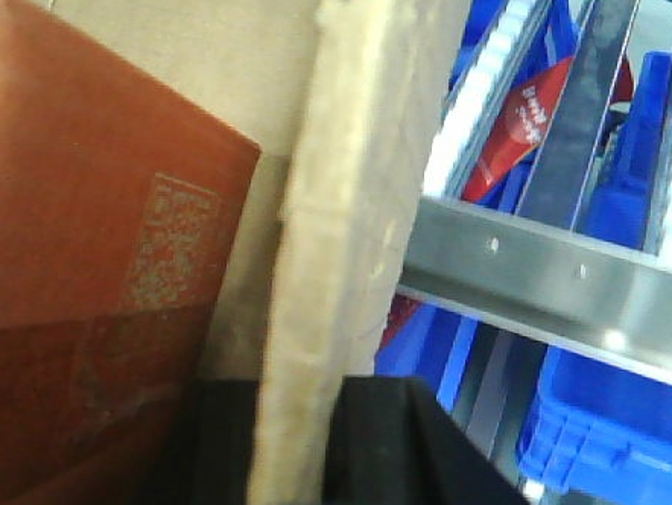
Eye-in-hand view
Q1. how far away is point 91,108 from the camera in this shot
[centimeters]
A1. roughly 9.3 cm

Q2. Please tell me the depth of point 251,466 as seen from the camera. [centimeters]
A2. roughly 8.7 cm

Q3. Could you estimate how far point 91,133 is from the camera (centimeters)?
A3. roughly 9.5 cm

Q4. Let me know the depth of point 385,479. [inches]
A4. roughly 3.4 in

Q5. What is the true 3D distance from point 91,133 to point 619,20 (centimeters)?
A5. roughly 61.1 cm

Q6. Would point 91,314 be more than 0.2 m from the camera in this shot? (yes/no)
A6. no

